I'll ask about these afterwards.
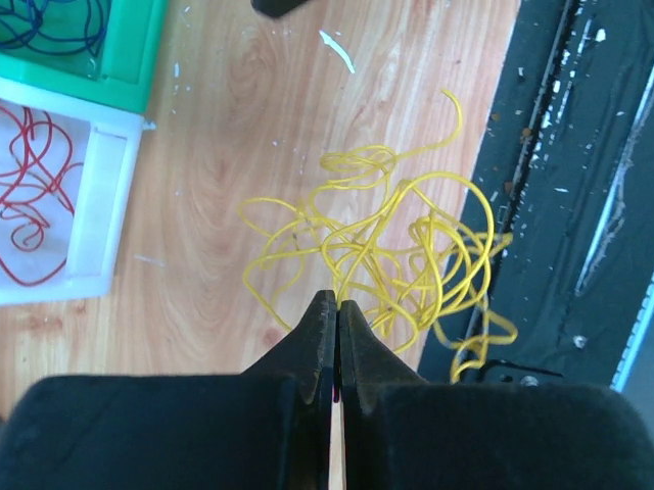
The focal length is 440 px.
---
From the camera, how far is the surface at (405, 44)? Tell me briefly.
Estimated at 290 millimetres.
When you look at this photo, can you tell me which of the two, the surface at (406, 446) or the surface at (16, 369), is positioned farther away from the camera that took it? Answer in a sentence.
My answer is the surface at (16, 369).
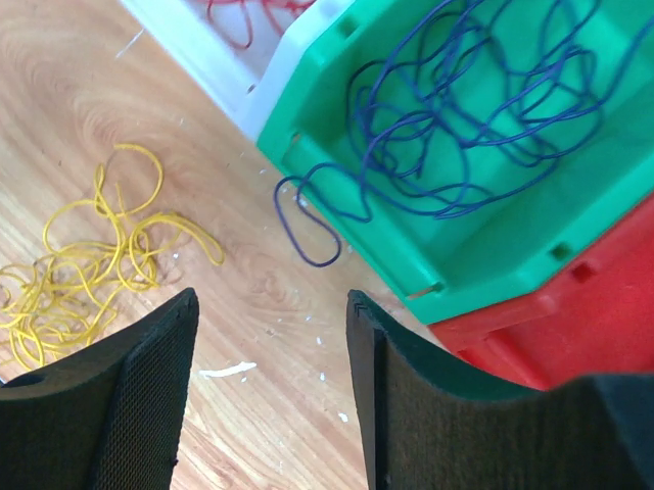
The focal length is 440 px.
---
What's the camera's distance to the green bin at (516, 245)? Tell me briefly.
Roughly 183 millimetres from the viewpoint.
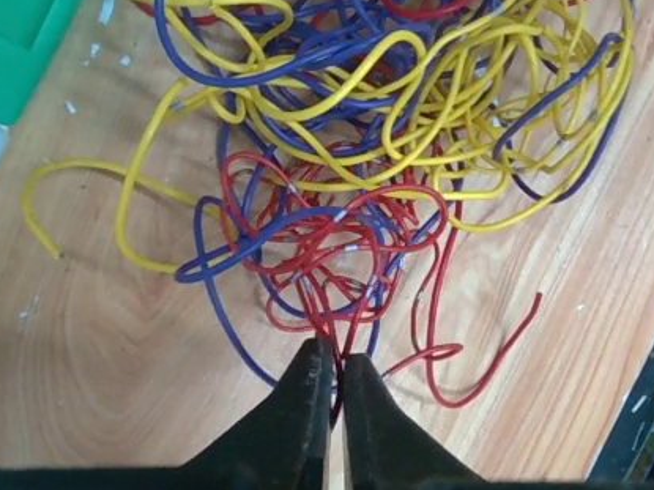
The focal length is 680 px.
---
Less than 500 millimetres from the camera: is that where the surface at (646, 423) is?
Yes.
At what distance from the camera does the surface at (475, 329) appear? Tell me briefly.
Maybe 220 millimetres.
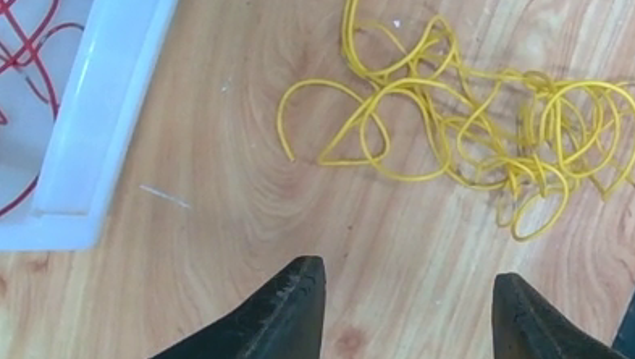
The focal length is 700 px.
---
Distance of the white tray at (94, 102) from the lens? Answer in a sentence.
I'd estimate 264 millimetres.
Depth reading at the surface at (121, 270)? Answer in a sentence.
It's roughly 321 millimetres from the lens.
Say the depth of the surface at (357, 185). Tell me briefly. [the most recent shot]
301 millimetres.
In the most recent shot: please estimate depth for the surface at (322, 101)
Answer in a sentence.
I'd estimate 295 millimetres.
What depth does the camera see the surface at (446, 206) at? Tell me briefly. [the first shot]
Close to 314 millimetres.
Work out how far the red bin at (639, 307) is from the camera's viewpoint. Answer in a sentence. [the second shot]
It's about 239 millimetres away.
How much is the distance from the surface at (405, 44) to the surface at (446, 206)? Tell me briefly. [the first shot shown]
About 113 millimetres.
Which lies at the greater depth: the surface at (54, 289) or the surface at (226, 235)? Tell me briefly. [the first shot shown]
The surface at (226, 235), I'd say.
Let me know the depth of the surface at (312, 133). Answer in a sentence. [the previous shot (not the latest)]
The surface at (312, 133) sits about 179 millimetres away.
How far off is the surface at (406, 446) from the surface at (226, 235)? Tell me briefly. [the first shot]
Roughly 296 millimetres.
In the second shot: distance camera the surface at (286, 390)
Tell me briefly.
Roughly 253 millimetres.
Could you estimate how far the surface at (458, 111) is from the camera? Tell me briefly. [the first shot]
Close to 299 millimetres.
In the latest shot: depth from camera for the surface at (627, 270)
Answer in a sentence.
The surface at (627, 270) sits about 297 millimetres away.
